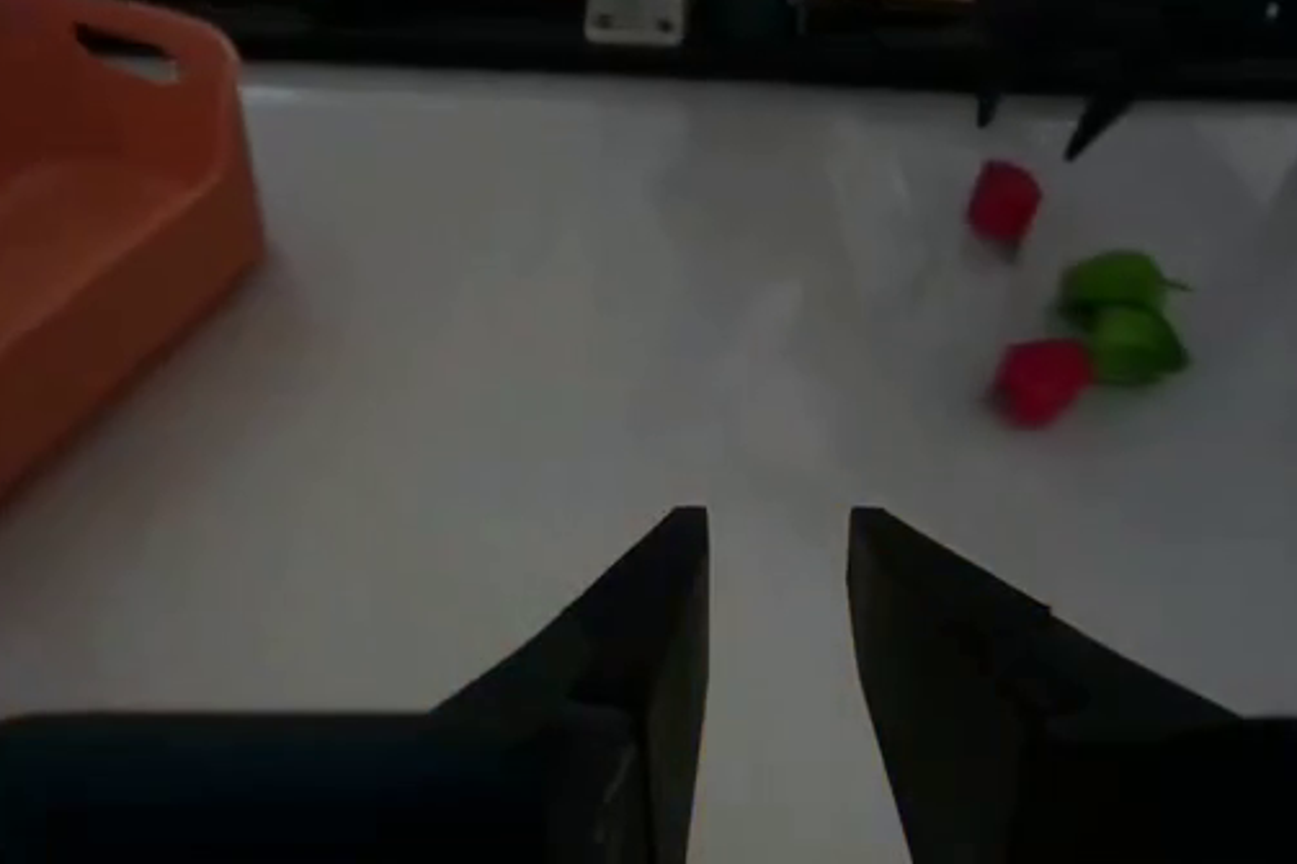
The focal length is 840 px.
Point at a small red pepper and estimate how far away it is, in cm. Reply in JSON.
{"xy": [1048, 372], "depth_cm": 29.4}
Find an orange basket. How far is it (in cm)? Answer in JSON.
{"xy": [73, 235], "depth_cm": 32.3}
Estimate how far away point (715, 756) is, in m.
0.23
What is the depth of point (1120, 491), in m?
0.29
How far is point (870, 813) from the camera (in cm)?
22.1
